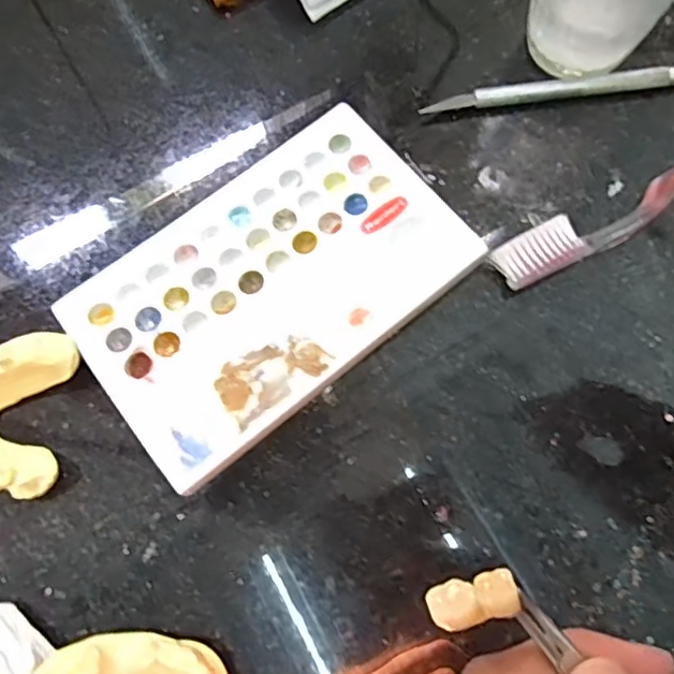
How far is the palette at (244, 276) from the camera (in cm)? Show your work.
Endpoints: (114, 406), (420, 177)
Physical size ~ 15.6 cm
Apparent size = sqrt((420 - 114)**2 + (406 - 177)**2) = 382 px
Focal length ~ 620 px
Depth = focal length * physical size / apparent size = 620 * 15.6 / 382 = 25.3 cm
